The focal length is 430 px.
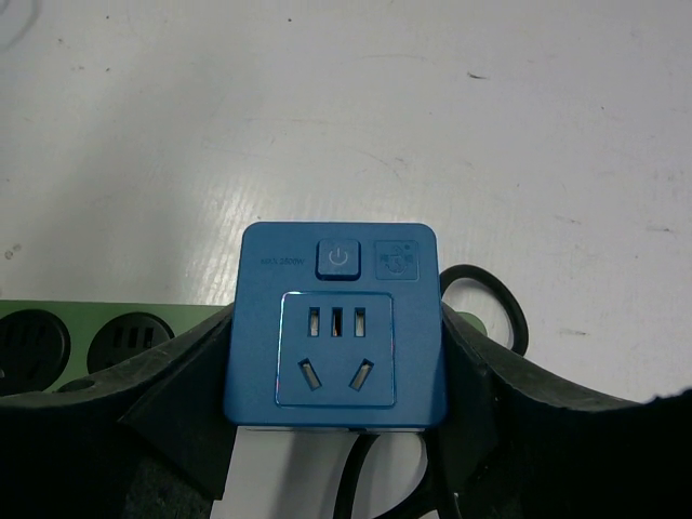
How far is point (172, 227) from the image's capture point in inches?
8.39

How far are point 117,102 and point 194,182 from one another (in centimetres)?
6.6

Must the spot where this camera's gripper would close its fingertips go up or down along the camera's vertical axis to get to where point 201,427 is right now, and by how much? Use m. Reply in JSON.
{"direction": "down", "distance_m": 0.022}

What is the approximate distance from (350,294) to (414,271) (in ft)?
0.062

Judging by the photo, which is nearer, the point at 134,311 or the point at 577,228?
the point at 134,311

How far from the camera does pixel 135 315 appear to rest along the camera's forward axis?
17.2 cm

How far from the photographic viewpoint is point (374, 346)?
11.2 centimetres

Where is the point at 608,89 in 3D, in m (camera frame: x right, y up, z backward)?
(0.148, 0.098, -0.245)

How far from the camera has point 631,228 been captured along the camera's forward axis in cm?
22.3

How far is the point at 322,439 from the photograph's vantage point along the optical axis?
190 mm

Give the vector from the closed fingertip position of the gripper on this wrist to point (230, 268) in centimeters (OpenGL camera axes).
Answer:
(-5.6, 1.3, -6.0)

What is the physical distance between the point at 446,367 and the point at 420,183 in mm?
131

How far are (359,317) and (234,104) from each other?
6.61 inches

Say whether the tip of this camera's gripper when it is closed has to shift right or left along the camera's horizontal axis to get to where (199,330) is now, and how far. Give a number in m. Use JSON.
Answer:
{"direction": "left", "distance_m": 0.036}

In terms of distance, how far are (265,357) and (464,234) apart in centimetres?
13.9

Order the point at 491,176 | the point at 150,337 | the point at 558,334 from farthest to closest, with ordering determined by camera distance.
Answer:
1. the point at 491,176
2. the point at 558,334
3. the point at 150,337

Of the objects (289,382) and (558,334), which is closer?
(289,382)

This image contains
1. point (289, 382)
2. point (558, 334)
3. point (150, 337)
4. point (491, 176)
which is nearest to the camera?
point (289, 382)

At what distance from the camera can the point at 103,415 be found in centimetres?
6.2

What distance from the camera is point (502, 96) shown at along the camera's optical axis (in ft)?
0.791

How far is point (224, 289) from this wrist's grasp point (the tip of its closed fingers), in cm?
8.1

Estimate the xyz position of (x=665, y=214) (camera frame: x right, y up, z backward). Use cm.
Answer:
(16.7, 2.3, -22.6)

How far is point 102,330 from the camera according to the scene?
0.169 m

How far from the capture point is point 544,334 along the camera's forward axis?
20.6cm

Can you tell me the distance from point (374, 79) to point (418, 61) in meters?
0.029

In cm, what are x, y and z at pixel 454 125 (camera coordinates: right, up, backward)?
(5.5, 7.3, -23.5)
